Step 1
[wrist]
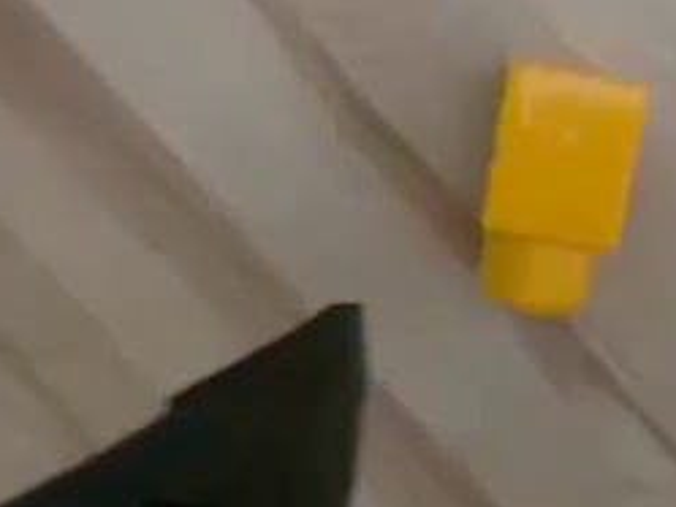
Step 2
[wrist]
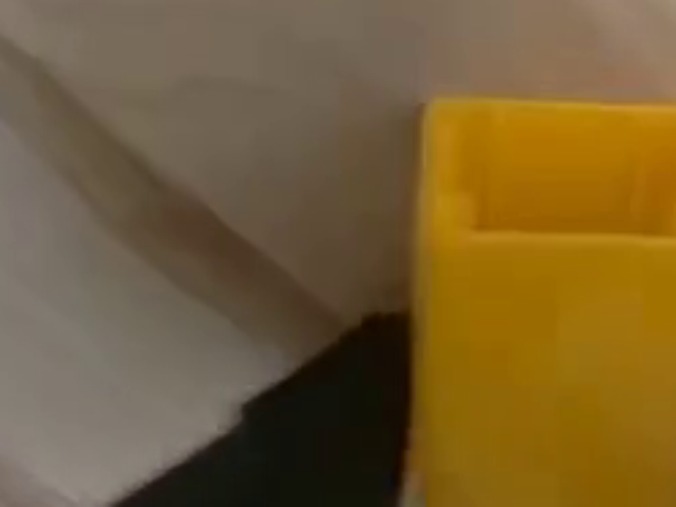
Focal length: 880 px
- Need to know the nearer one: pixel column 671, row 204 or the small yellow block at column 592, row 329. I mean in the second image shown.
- the small yellow block at column 592, row 329
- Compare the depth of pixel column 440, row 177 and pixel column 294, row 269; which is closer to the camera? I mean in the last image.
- pixel column 440, row 177
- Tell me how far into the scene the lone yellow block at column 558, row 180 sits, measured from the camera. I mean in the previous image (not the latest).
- roughly 197 millimeters
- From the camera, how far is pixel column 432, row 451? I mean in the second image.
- roughly 77 millimeters
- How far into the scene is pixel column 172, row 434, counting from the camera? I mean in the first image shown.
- roughly 73 millimeters
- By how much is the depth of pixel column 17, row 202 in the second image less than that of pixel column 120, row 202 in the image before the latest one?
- 147 millimeters
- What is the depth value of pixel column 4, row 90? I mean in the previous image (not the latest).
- roughly 244 millimeters
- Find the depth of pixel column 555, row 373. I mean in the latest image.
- roughly 72 millimeters
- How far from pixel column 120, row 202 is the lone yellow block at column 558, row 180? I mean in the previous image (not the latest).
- roughly 118 millimeters
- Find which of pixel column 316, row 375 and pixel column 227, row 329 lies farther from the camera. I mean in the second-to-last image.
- pixel column 227, row 329
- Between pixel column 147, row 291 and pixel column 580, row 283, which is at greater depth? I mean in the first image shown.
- pixel column 147, row 291
